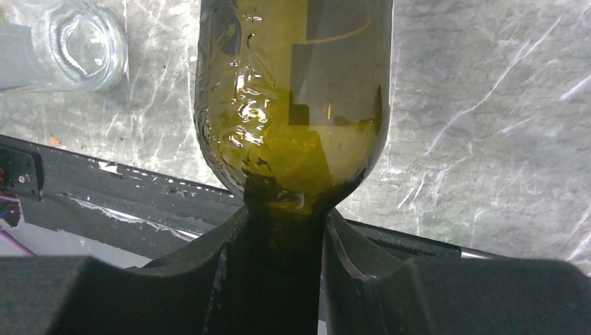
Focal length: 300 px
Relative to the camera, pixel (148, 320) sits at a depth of 4.9 cm.
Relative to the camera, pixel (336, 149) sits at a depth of 9.3 cm.
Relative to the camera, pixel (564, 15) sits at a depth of 21.5 cm.
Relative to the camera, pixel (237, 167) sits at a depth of 9.9 cm.
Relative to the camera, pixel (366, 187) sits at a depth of 28.9 cm.
